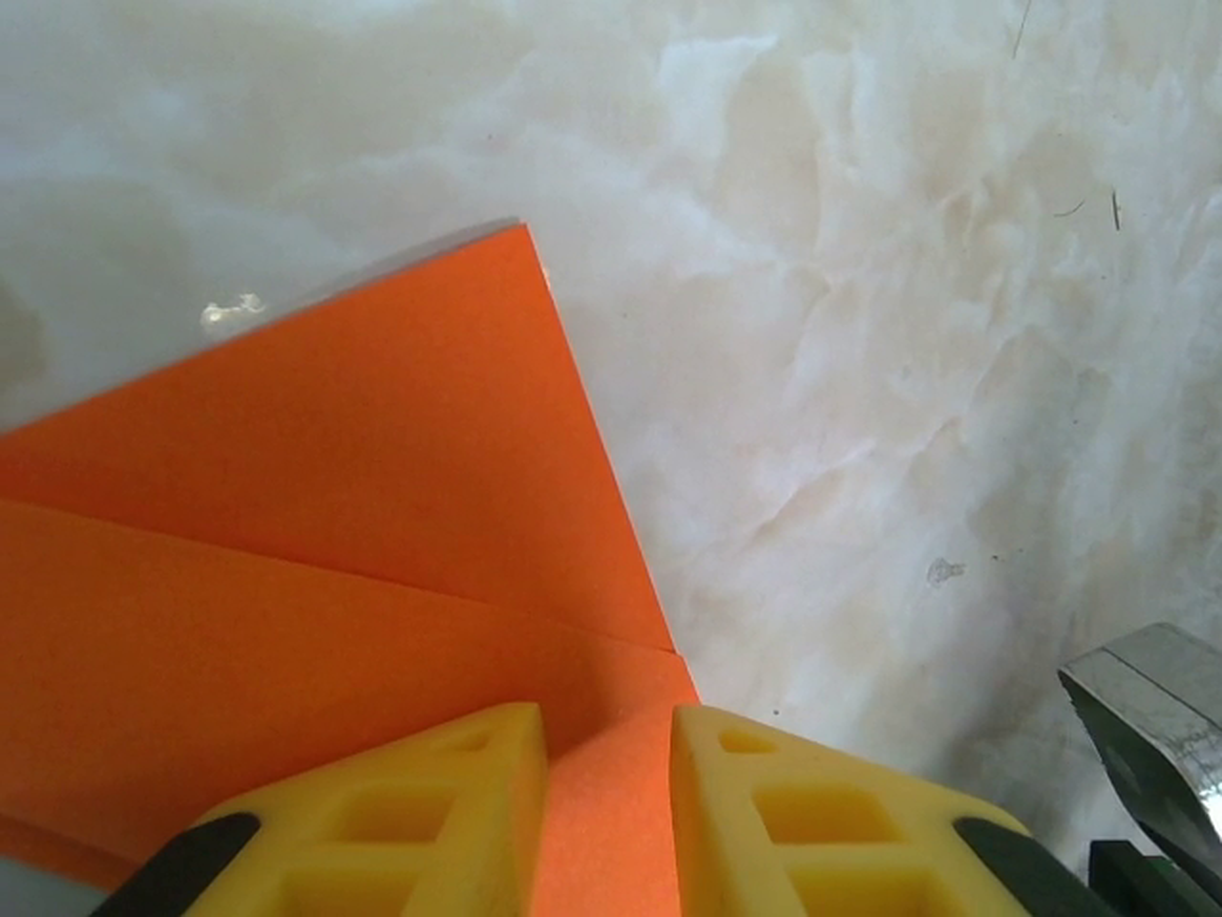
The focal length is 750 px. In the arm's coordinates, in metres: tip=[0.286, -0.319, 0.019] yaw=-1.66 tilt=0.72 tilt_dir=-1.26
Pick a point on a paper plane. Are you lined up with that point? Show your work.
Paper plane: at (325, 535)
Going straight down, the gripper lands at: (583, 724)
Error right in the image ~ -0.031 m
Error up in the image ~ 0.030 m
Image right, in the arm's axes = (cos(yaw), sin(yaw)) = (cos(-1.66), sin(-1.66)) = (-0.089, -0.996)
Image up, in the arm's axes = (-sin(yaw), cos(yaw)) = (0.996, -0.089)
Move = error right * image right + error up * image up = -0.031 * (-0.089, -0.996) + 0.030 * (0.996, -0.089) = (0.033, 0.028) m
Target = tip + move = (0.286, -0.319) + (0.033, 0.028) = (0.319, -0.291) m
Distance to move = sqrt(0.033**2 + 0.028**2) = 0.043 m
Lined up (within 0.02 m)? 0.043 >= 0.02, so no
